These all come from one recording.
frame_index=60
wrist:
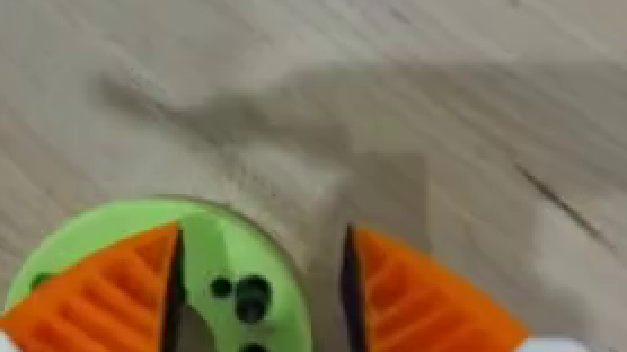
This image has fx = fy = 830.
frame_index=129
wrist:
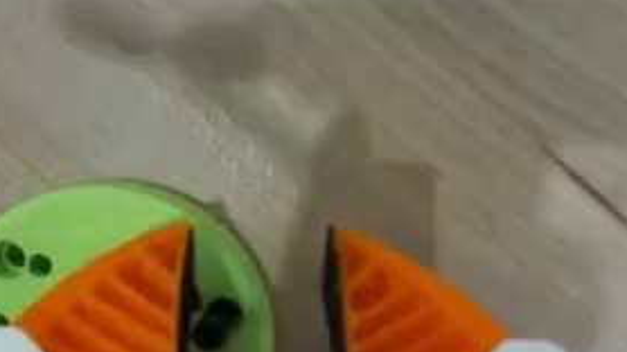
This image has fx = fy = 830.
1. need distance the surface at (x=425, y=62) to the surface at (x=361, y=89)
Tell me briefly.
approx 0.017 metres
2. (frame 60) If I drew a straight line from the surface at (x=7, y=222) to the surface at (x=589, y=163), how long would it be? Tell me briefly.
Looks like 0.170 metres.
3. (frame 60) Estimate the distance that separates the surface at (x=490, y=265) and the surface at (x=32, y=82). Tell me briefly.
Somewhere around 0.144 metres.
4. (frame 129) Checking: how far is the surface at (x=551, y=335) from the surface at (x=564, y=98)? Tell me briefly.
Close to 0.063 metres.
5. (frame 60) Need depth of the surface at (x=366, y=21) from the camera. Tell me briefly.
Maybe 0.240 metres.
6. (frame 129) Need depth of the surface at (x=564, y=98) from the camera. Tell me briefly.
0.219 metres.
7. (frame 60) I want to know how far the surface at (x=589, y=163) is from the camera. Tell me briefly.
Roughly 0.239 metres from the viewpoint.
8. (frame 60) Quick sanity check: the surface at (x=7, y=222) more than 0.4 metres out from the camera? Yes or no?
no
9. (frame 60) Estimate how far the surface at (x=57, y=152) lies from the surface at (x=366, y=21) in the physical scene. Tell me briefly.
It's about 0.098 metres.
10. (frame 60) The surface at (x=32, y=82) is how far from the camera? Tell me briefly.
Maybe 0.241 metres.
